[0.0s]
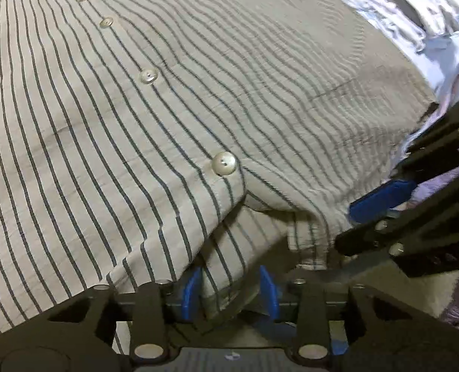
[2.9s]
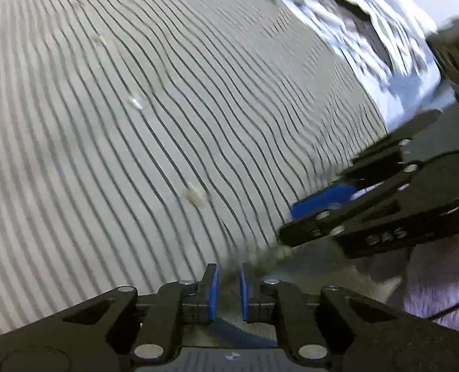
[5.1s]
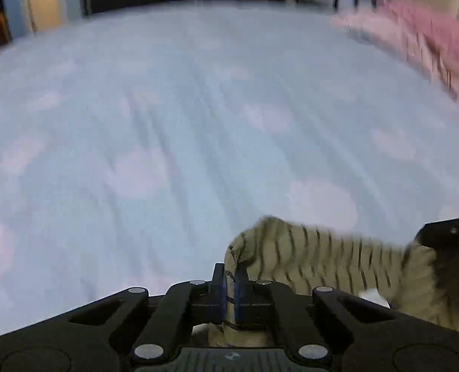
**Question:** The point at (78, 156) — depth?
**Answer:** 29.5 centimeters

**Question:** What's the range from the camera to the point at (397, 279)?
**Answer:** 18.0 centimeters

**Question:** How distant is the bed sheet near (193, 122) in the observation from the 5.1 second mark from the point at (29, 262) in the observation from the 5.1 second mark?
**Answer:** 25.0 centimeters

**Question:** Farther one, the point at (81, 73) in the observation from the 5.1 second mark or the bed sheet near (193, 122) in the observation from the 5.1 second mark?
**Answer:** the point at (81, 73) in the observation from the 5.1 second mark

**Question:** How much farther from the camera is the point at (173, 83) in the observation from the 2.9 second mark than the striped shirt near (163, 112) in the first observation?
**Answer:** 6.7 centimeters

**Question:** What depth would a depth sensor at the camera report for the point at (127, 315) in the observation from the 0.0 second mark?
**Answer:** 8.5 centimeters

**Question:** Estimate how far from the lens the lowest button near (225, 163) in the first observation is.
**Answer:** 19.9 centimeters

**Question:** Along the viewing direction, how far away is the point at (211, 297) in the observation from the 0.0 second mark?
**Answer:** 17.1 centimeters

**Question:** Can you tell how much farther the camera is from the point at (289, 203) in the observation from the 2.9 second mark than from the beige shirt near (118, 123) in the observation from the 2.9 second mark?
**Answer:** 3.9 centimeters

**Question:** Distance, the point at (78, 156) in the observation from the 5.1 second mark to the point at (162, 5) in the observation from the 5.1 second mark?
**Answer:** 180.8 centimeters

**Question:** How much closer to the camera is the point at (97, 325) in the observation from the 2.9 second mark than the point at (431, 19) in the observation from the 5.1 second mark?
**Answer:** 51.9 centimeters

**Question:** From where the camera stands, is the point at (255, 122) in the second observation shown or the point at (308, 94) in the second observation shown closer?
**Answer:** the point at (255, 122) in the second observation shown

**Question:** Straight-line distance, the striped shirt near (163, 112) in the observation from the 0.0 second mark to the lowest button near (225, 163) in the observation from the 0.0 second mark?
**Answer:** 6.7 centimeters

